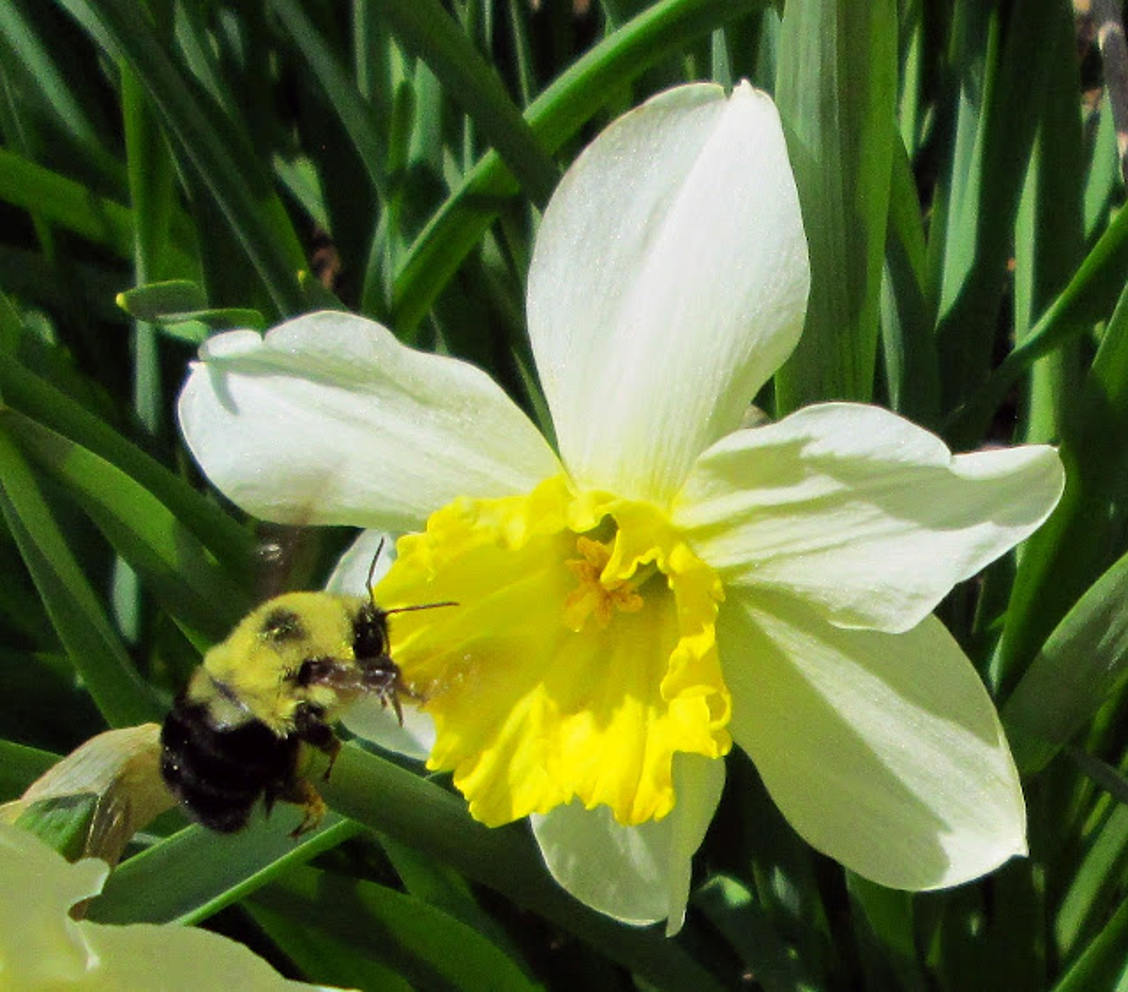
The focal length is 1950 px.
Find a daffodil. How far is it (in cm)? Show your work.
Location: (654, 537)
Opposite edges: (300, 318), (985, 869)
Size in pixels = √((985 - 300)² + (869 - 318)²) = 879 px
Physical size ≈ 6.6 cm
Depth = focal length · physical size / size in pixels = 1950 · 6.6 / 879 = 14.6 cm
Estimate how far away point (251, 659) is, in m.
0.144
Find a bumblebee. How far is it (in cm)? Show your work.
Location: (274, 706)
Opposite edges: (182, 805), (369, 597)
Size in pixels = √((369 - 182)² + (805 - 597)²) = 280 px
Physical size ≈ 2.1 cm
Depth = focal length · physical size / size in pixels = 1950 · 2.1 / 280 = 14.6 cm
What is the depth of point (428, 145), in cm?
20.2
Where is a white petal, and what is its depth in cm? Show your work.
Location: (666, 285)
Opposite edges: (609, 489), (719, 87)
Size in pixels = √((719 - 609)² + (489 - 87)²) = 417 px
Physical size ≈ 3.0 cm
Depth = focal length · physical size / size in pixels = 1950 · 3.0 / 417 = 14.0 cm
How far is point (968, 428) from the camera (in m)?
0.182
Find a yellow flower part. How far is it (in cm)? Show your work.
Location: (560, 650)
Opposite edges: (433, 516), (673, 802)
Size in pixels = √((673 - 433)² + (802 - 516)²) = 373 px
Physical size ≈ 2.9 cm
Depth = focal length · physical size / size in pixels = 1950 · 2.9 / 373 = 15.2 cm
